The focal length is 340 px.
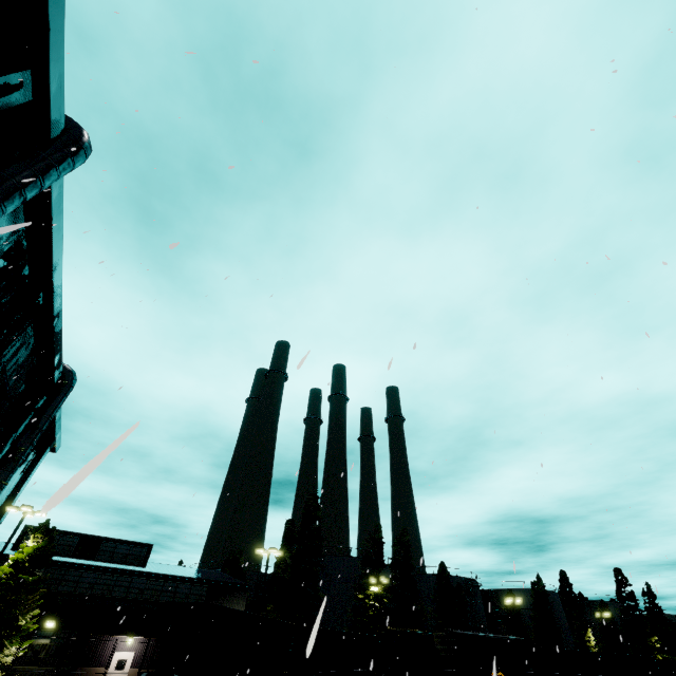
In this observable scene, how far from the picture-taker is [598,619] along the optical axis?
64.2m

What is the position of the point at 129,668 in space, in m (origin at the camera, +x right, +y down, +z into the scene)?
(-17.13, 27.10, 27.75)

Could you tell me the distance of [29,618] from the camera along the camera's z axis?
75.9ft

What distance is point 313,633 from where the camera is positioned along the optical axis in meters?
1.65

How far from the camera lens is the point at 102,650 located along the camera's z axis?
90.4 feet

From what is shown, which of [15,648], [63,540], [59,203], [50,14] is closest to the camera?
[50,14]

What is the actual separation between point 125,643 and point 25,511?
14209mm

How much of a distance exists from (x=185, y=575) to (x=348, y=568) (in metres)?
23.7

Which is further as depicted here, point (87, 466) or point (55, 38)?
point (55, 38)

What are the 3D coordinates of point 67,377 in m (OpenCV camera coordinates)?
(-18.06, 2.64, 22.53)

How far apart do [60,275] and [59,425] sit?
1734cm

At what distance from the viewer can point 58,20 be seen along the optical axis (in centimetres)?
967

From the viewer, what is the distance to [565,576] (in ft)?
243

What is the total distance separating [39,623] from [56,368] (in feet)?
67.4

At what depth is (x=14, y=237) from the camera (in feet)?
44.6

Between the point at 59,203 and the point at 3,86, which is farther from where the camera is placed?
the point at 59,203

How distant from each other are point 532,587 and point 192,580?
59.3m

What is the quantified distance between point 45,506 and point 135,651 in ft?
136

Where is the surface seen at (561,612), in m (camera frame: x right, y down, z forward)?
(42.55, 52.20, 64.38)

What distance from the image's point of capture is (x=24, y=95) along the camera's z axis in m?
10.4

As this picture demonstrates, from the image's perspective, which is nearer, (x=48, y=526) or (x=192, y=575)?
(x=48, y=526)

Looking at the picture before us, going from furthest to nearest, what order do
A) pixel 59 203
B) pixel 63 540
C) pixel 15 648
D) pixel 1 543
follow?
pixel 1 543 → pixel 63 540 → pixel 15 648 → pixel 59 203

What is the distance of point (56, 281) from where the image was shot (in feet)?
53.5
